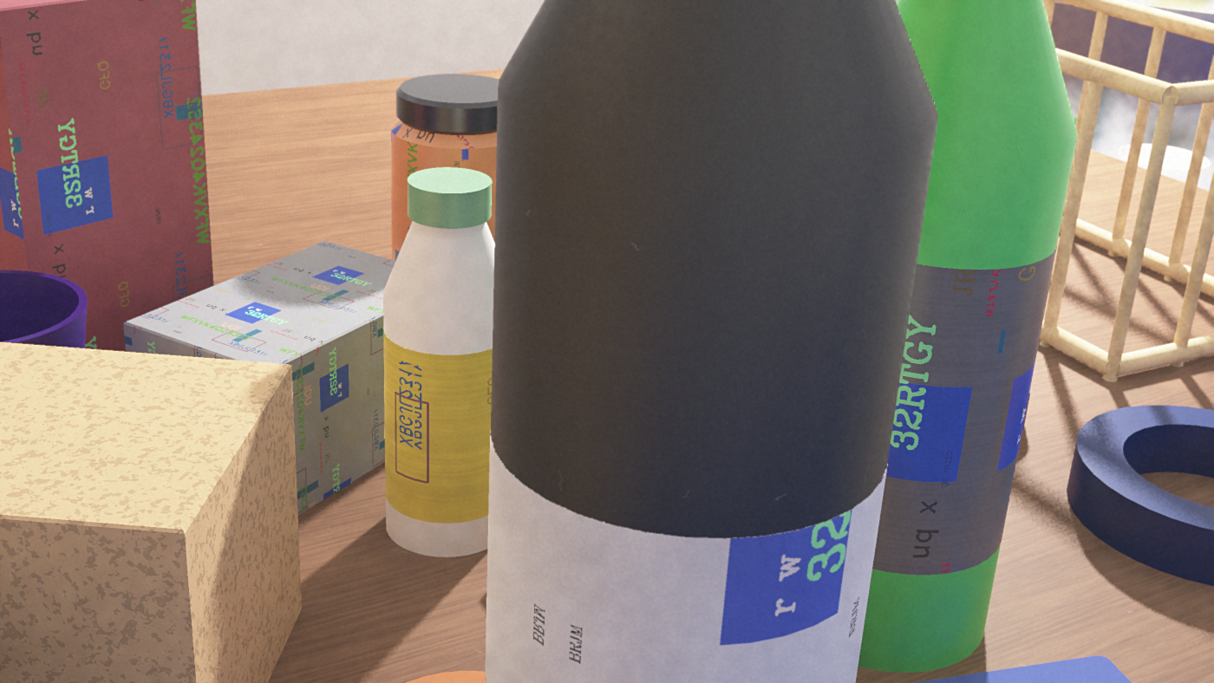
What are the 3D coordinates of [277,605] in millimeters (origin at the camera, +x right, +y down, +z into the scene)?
(-110, 88, 485)

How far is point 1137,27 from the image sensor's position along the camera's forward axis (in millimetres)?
2131

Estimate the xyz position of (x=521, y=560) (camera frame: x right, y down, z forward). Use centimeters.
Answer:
(-1.8, 4.6, 30.8)

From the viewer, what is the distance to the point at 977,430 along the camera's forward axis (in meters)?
0.469

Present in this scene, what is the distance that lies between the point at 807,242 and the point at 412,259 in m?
0.278

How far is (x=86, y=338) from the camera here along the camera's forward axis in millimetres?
607

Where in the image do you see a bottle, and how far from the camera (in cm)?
(440, 367), 52.4 cm

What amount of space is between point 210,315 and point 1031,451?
14.38 inches

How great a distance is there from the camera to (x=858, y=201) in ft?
0.867

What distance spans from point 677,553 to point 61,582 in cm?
19.5

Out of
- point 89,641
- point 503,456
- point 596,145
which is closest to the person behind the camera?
point 596,145

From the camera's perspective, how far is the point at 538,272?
27.9 cm

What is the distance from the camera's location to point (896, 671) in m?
0.505

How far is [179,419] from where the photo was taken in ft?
1.446

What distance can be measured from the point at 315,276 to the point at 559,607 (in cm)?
35.4

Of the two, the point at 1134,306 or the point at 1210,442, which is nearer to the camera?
the point at 1210,442

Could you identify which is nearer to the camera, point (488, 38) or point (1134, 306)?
point (1134, 306)

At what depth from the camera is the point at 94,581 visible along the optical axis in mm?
393
